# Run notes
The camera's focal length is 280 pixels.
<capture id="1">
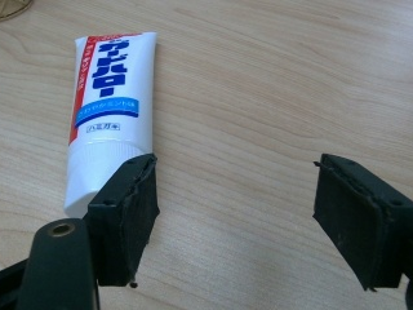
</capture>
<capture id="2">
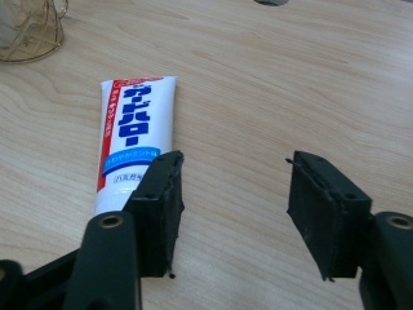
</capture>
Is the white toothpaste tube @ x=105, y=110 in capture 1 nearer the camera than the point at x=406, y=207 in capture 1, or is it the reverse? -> point at x=406, y=207 in capture 1
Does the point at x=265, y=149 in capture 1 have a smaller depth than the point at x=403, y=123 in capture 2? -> Yep.
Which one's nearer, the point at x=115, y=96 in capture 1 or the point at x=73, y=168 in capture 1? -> point at x=73, y=168 in capture 1
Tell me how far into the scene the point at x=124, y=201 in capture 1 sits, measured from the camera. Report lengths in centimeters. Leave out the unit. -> 7.0
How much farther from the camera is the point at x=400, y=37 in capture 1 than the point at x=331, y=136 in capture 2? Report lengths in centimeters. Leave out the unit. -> 3.3
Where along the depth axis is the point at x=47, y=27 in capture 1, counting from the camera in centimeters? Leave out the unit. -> 23.4
